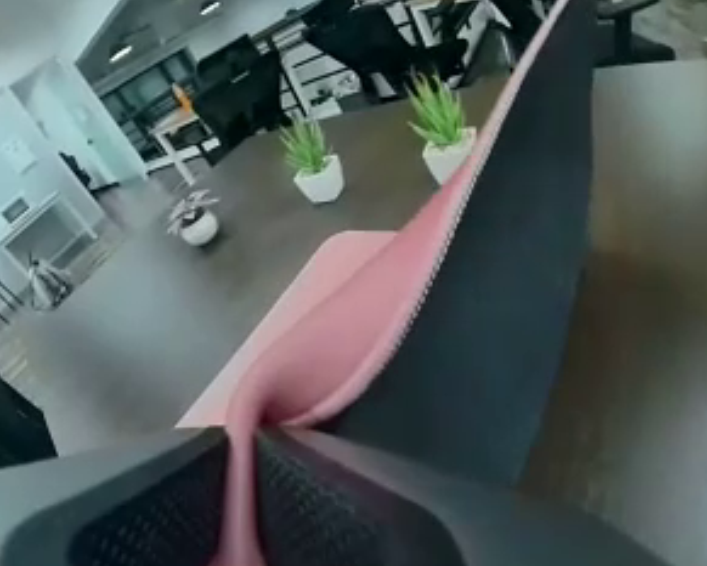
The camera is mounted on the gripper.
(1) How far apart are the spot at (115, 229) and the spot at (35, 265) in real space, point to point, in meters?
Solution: 1.13
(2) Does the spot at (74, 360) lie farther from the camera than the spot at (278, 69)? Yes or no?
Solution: no
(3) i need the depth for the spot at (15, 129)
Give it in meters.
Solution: 3.04
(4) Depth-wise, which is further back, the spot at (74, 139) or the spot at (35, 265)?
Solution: spot at (74, 139)
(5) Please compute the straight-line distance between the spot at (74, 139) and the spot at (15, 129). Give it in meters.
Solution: 1.05
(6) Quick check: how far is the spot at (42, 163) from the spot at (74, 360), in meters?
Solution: 4.92
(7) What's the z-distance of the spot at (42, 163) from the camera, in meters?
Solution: 3.41
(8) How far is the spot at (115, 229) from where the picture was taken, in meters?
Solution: 3.39
